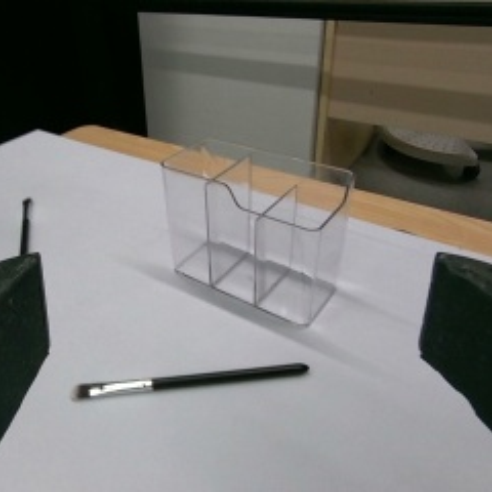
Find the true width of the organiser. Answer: about 13.3 cm
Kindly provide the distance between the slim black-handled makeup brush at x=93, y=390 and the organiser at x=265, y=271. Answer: about 14.2 cm
